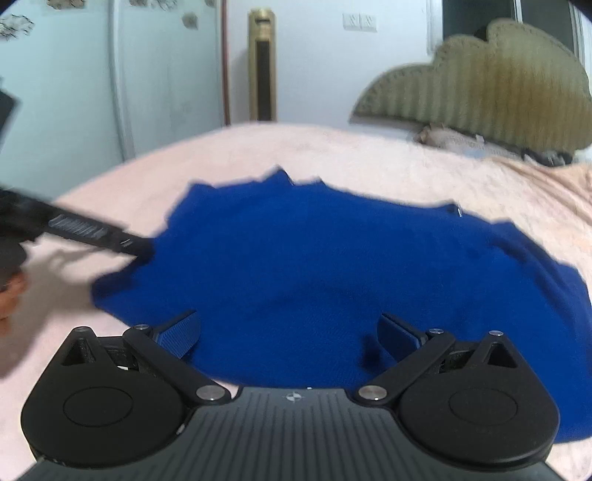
(1) The spot at (230, 81) vs the olive scalloped headboard at (480, 81), which is nearer the lens? It may not be in the frame, in which case answer not visible.
Solution: Looks like the olive scalloped headboard at (480, 81).
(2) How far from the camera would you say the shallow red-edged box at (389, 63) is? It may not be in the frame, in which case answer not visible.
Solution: not visible
(3) Point to a small blue shirt. It may not be in the frame, in which case answer not visible.
Solution: (314, 266)
(4) Where along the depth axis is the pink bed cover at (370, 155), counting from the camera? It may not be in the frame, in which case answer not visible.
Solution: The pink bed cover at (370, 155) sits about 54.4 centimetres away.
